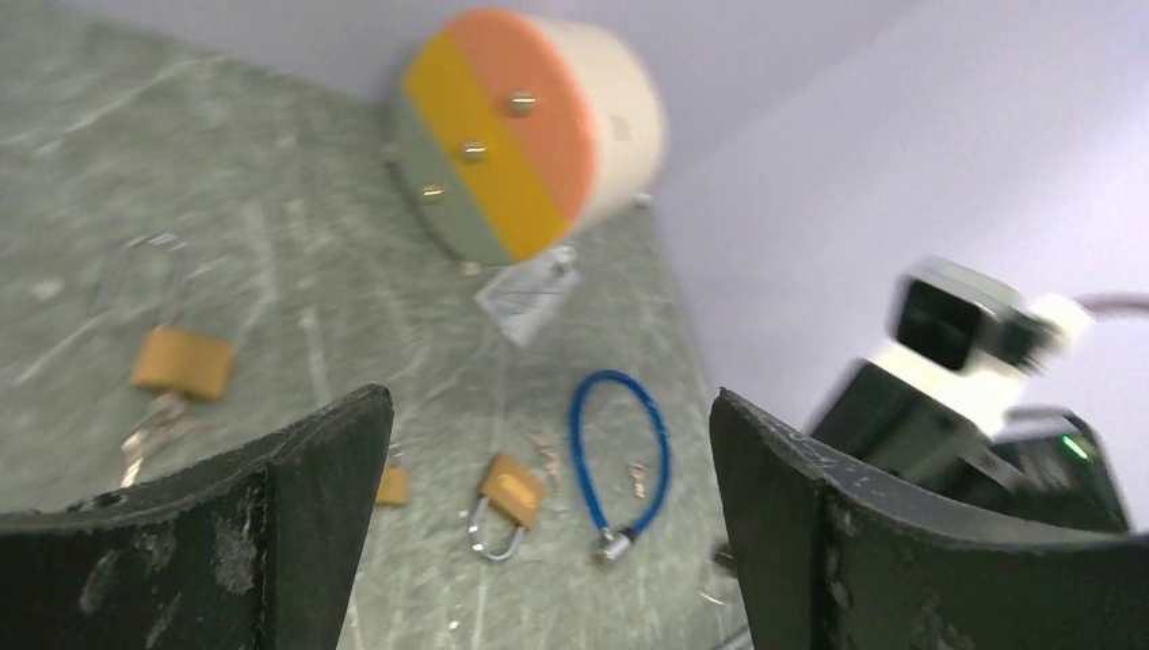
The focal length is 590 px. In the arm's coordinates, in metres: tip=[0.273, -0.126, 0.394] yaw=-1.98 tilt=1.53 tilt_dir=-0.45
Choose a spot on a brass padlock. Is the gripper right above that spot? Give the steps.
Brass padlock: pixel (184, 359)
Spot straight below the gripper: (174, 607)
Error right in the image: about -0.056 m
Error up in the image: about 0.158 m
Image right, in the arm's axes = (cos(yaw), sin(yaw)) = (cos(-1.98), sin(-1.98)) = (-0.398, -0.917)
Image up, in the arm's axes = (-sin(yaw), cos(yaw)) = (0.917, -0.398)
Move = error right * image right + error up * image up = -0.056 * (-0.398, -0.917) + 0.158 * (0.917, -0.398) = (0.167, -0.012) m
Goal = tip + move = (0.273, -0.126) + (0.167, -0.012) = (0.440, -0.138) m
Length of the move = sqrt(0.167^2 + (-0.012)^2) = 0.167 m
Lined up (within 0.02 m)? 0.167 >= 0.02, so no
